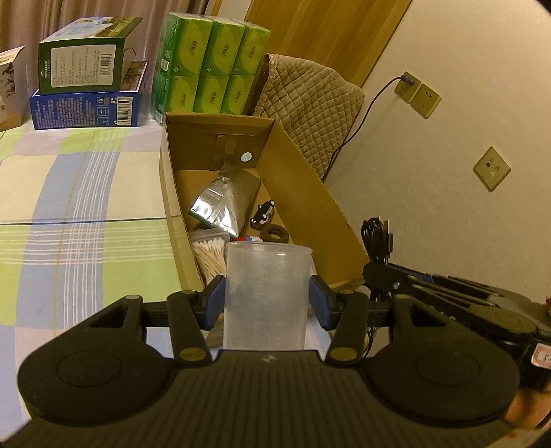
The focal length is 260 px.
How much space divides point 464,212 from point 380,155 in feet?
1.189

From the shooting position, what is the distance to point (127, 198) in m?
0.396

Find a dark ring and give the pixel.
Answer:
[274, 233]

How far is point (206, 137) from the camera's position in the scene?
439 millimetres

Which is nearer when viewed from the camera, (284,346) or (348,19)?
(284,346)

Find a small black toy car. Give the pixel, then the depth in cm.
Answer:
(263, 214), 44.8 cm

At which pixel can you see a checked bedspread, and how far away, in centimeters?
[86, 207], 35.2 centimeters

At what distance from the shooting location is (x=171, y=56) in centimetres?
42.3

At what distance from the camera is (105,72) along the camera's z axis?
381 mm

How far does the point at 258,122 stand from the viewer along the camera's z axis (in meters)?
0.456

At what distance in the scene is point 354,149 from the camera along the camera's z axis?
92.0 cm

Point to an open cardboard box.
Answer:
[303, 179]

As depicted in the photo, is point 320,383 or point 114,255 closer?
point 320,383

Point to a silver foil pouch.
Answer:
[220,203]

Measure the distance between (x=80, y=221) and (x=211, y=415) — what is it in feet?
1.362

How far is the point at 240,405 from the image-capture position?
43mm

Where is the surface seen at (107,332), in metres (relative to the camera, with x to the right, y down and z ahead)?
(-0.049, 0.035, 0.061)

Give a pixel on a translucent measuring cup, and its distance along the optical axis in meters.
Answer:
(266, 293), 0.133 meters

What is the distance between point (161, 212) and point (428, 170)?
0.716 metres

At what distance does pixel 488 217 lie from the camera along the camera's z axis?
0.488 meters

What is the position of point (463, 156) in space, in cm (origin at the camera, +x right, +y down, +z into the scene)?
(53.8, -17.2, 54.3)

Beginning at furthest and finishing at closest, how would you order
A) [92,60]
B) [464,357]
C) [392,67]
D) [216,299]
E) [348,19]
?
[392,67]
[348,19]
[92,60]
[216,299]
[464,357]

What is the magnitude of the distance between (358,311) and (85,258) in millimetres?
371
